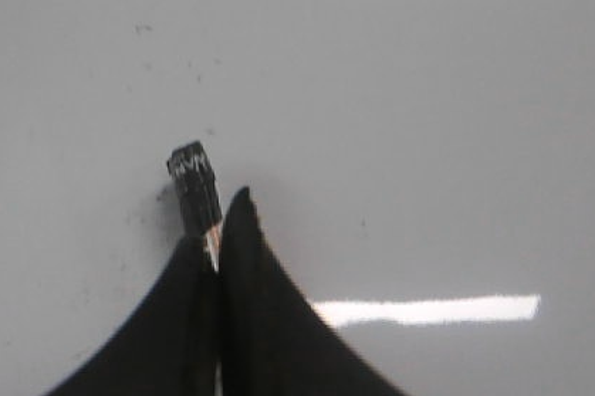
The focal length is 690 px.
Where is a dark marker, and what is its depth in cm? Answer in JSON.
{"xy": [193, 189], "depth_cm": 35.0}
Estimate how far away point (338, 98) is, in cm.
36.6
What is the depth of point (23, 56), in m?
0.38
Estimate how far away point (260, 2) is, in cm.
38.5
